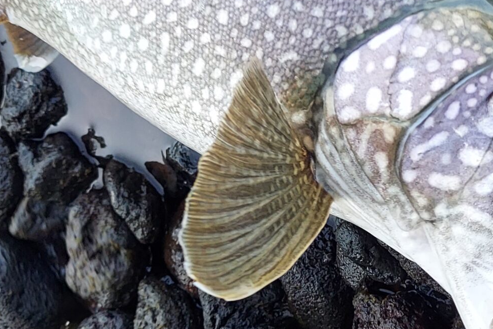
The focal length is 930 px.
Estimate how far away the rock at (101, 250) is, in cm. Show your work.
Edges: (100, 189), (100, 310)
Actual size ≈ 6.6 cm
Size in the image = 310 − 189 = 121 px
Depth = focal length × actual size ÷ size in the image = 930 × 6.6 ÷ 121 = 50.7 cm
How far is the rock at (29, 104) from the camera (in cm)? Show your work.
Edges: (19, 67), (19, 141)
Actual size ≈ 4.5 cm
Size in the image = 141 − 67 = 74 px
Depth = focal length × actual size ÷ size in the image = 930 × 4.5 ÷ 74 = 56.6 cm
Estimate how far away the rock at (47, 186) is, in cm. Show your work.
Edges: (47, 134), (47, 238)
Actual size ≈ 5.5 cm
Size in the image = 238 − 134 = 104 px
Depth = focal length × actual size ÷ size in the image = 930 × 5.5 ÷ 104 = 49.2 cm
